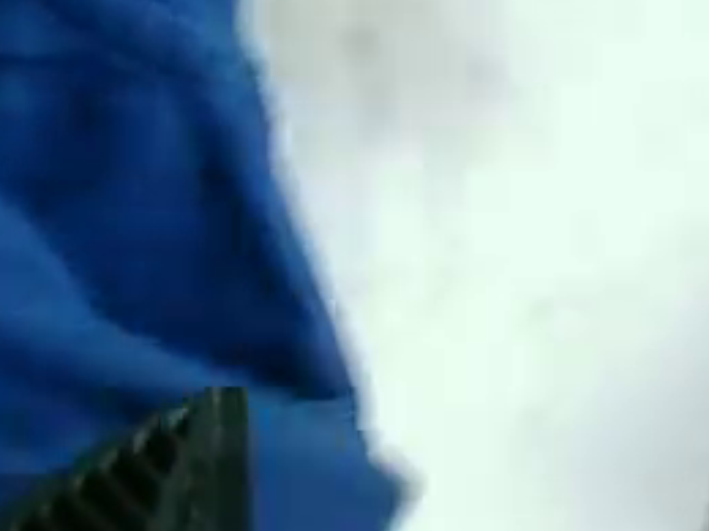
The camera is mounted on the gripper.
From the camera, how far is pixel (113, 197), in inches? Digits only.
6.2

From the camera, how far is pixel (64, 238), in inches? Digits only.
6.1

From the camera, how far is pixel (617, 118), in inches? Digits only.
6.8

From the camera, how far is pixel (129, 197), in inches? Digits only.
6.2

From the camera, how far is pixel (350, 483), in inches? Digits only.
6.2

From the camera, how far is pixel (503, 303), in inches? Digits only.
6.9

